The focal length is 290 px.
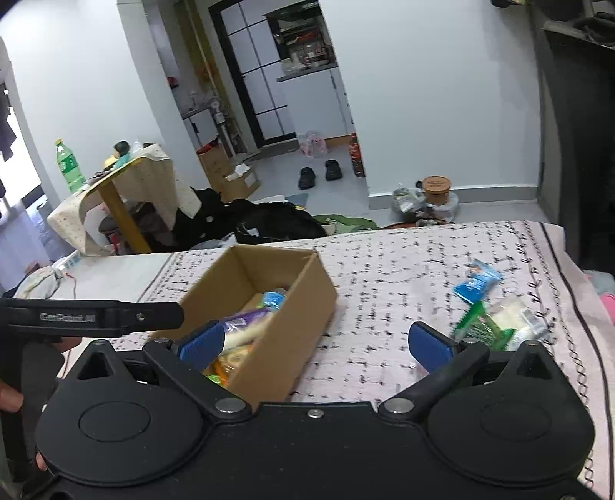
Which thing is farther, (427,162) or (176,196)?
(427,162)

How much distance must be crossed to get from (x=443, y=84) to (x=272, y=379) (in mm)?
1283

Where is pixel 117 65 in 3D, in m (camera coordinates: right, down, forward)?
(-1.254, -1.182, 1.183)

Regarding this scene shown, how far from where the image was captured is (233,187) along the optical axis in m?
2.000

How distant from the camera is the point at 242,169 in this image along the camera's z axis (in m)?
2.090

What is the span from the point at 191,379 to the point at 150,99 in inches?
75.85

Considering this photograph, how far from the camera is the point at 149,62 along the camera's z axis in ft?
4.303

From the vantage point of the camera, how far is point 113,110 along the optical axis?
1368 millimetres

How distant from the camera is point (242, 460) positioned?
40 mm

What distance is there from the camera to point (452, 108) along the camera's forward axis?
106.3 cm

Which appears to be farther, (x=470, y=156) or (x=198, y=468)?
(x=470, y=156)

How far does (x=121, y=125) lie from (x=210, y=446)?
2.084 meters

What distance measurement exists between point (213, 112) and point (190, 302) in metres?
3.010

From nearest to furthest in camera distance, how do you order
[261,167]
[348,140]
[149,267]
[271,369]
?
[271,369] → [149,267] → [348,140] → [261,167]

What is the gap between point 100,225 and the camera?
144.3 centimetres

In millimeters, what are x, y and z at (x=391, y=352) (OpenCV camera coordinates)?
(87, 115, 315)

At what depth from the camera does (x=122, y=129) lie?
146.3 cm

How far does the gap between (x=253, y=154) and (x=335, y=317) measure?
311.2 centimetres

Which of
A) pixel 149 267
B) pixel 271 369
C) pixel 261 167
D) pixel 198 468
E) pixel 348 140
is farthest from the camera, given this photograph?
pixel 261 167

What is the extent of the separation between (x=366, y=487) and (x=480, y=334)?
266 mm

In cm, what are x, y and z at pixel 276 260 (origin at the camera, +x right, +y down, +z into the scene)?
(-5.4, 1.0, 39.1)

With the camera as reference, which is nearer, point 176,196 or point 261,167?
point 176,196

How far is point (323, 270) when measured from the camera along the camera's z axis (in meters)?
0.349
